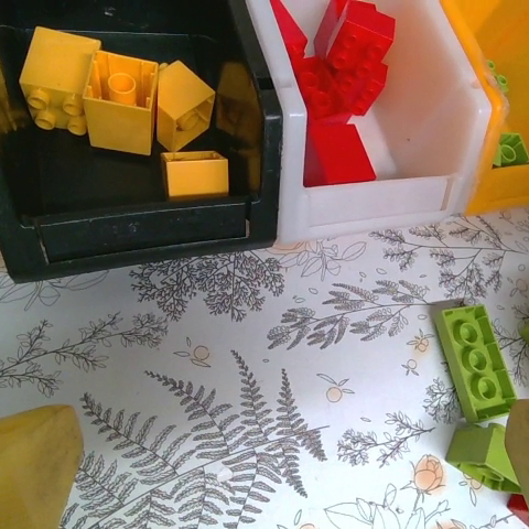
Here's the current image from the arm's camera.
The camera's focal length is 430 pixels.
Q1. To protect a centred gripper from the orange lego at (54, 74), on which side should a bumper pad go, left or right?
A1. left

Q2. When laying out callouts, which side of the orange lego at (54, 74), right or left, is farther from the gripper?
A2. left

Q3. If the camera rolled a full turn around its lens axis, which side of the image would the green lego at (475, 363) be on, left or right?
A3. right

